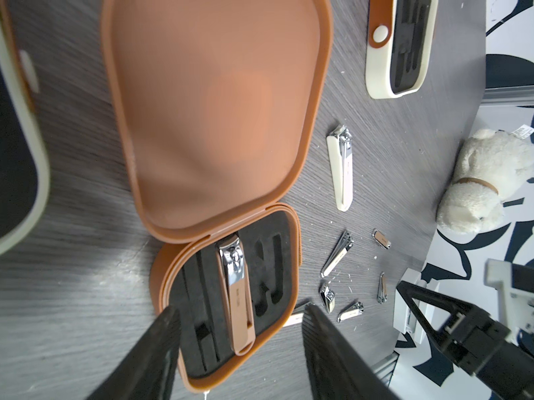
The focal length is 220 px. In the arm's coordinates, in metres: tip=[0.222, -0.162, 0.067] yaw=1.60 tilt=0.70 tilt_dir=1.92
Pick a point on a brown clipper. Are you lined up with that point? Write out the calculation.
Brown clipper: at (232, 274)
Spot straight below the gripper: (194, 277)
Error right in the picture ≈ 0.023 m
Error up in the picture ≈ -0.006 m
Picture right, in the arm's axes = (cos(yaw), sin(yaw)) = (cos(1.60), sin(1.60)) = (-0.029, 1.000)
Picture up, in the arm's axes = (-sin(yaw), cos(yaw)) = (-1.000, -0.029)
Move = error right × picture right + error up × picture up = 0.023 × (-0.029, 1.000) + (-0.006) × (-1.000, -0.029) = (0.005, 0.023) m
Target = tip + move = (0.222, -0.162) + (0.005, 0.023) = (0.227, -0.139) m
Distance to move = √(0.005² + 0.023²) = 0.024 m
Lined up (within 0.02 m)? 0.024 ≥ 0.02, so no
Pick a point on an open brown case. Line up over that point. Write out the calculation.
Open brown case: at (217, 121)
Spot straight below the gripper: (194, 277)
Error right in the picture ≈ 0.007 m
Error up in the picture ≈ 0.076 m
Picture right, in the arm's axes = (cos(yaw), sin(yaw)) = (cos(1.60), sin(1.60)) = (-0.029, 1.000)
Picture up, in the arm's axes = (-sin(yaw), cos(yaw)) = (-1.000, -0.029)
Move = error right × picture right + error up × picture up = 0.007 × (-0.029, 1.000) + 0.076 × (-1.000, -0.029) = (-0.076, 0.005) m
Target = tip + move = (0.222, -0.162) + (-0.076, 0.005) = (0.146, -0.157) m
Distance to move = √((-0.076)² + 0.005²) = 0.076 m
Already lined up (within 0.02 m)? 0.076 ≥ 0.02, so no
